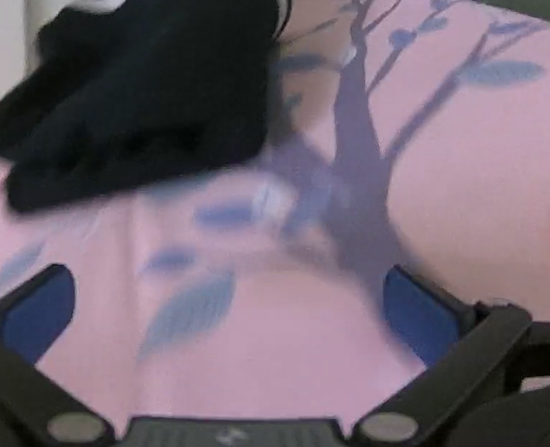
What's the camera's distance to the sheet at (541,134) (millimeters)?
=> 194 mm or so.
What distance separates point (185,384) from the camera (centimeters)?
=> Maybe 17 cm.
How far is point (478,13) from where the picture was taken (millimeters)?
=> 295 mm.
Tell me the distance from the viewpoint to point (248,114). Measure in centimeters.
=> 25 cm or so.
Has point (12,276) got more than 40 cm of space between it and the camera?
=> no
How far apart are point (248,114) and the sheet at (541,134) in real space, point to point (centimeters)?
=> Roughly 13 cm.
